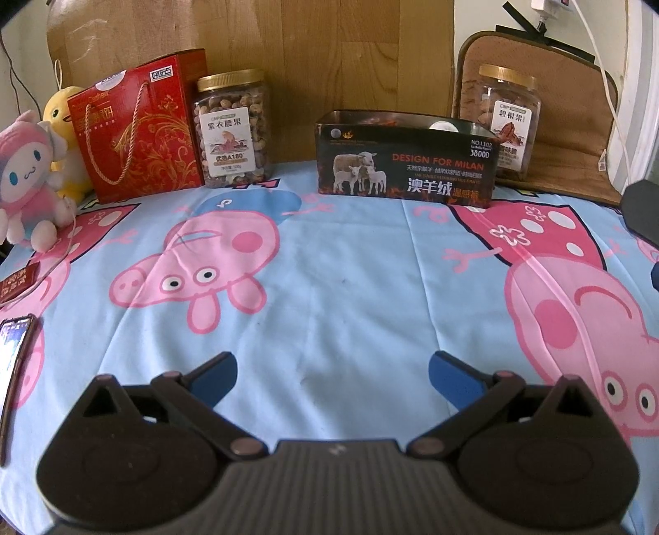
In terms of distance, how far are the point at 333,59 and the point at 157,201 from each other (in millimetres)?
332

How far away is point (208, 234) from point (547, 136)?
1.864 ft

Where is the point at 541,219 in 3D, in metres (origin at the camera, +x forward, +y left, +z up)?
(0.302, -0.244, 0.076)

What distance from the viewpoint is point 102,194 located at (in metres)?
0.37

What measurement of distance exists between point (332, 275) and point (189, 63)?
1.110ft

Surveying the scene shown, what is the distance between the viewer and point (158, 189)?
0.38m

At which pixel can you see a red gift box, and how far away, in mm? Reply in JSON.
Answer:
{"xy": [142, 132], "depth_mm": 314}

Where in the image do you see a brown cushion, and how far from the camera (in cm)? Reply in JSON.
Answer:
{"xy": [569, 124], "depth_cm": 38.4}

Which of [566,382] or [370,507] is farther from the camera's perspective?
[566,382]

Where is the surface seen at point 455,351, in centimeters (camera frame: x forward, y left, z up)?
(17.9, -7.4, -4.3)

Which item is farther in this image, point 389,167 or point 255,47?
point 255,47

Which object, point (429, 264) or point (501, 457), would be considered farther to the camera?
point (429, 264)

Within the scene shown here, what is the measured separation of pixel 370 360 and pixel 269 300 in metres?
0.09

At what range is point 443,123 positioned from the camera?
36.9 centimetres

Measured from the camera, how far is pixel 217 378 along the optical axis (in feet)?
0.37

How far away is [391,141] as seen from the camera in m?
0.29

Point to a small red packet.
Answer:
(17, 284)

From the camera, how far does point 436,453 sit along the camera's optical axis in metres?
0.06

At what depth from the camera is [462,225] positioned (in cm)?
28.5

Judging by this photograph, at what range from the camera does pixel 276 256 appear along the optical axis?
0.827 feet

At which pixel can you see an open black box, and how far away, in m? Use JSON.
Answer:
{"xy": [406, 165], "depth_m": 0.301}

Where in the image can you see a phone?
(15, 358)
